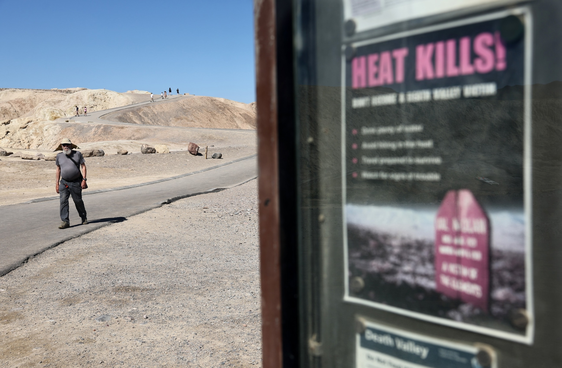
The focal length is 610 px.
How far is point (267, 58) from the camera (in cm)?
87.6
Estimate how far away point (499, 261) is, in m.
0.83
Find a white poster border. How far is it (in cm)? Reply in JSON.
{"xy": [526, 183], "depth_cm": 83.1}
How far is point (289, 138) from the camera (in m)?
0.88
